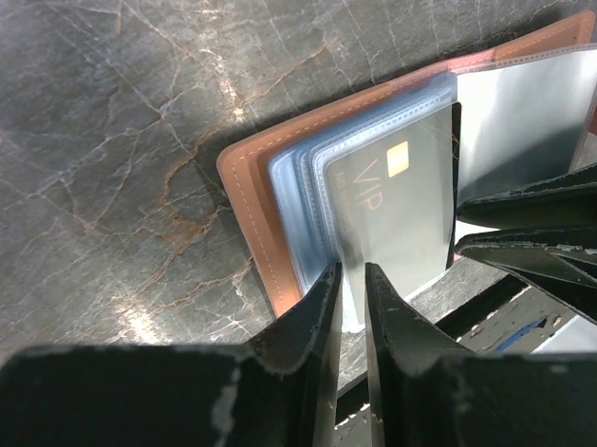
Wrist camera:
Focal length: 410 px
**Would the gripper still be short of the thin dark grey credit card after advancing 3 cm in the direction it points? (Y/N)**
N

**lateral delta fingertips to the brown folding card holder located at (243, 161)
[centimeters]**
left: 3 cm

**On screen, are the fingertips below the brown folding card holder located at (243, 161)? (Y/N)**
Y

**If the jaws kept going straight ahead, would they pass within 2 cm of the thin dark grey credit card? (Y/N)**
N

